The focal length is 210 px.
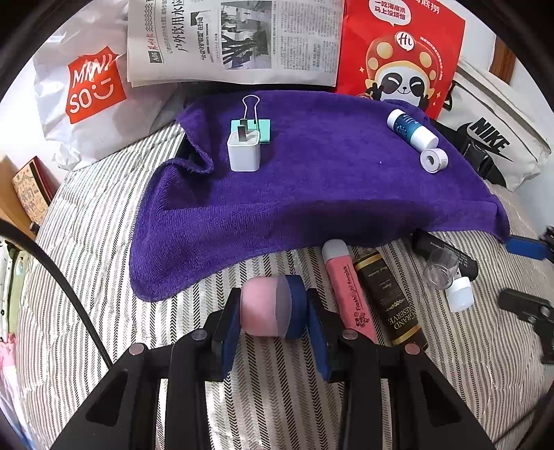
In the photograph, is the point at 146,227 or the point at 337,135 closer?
the point at 146,227

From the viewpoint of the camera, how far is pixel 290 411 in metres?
0.088

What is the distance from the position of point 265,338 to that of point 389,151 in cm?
23.6

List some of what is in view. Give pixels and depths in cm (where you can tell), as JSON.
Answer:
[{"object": "purple towel", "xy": [312, 194], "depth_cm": 16.5}, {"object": "teal binder clip", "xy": [261, 130]}, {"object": "small white jar", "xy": [434, 160], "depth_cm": 18.5}, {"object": "white Nike bag", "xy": [492, 142]}, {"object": "pink tube", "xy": [348, 294], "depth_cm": 11.4}, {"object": "white Miniso bag", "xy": [90, 90]}]

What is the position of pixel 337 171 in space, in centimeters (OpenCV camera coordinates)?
(5.9, -6.4, 18.2)

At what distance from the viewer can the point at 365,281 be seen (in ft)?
0.402

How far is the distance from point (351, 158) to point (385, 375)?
194mm

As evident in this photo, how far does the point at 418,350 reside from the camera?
0.199 feet

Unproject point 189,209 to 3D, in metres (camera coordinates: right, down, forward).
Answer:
(-0.047, -0.017, 0.112)

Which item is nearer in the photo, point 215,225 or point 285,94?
point 215,225

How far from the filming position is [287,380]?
0.324 ft

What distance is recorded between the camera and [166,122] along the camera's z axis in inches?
9.54

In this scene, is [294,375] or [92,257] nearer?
[294,375]

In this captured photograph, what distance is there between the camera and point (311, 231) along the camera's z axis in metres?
0.128

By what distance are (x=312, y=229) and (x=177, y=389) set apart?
109 millimetres

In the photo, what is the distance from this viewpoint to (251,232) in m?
0.122

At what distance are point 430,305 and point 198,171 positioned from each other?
0.202 metres

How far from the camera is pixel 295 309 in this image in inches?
4.09
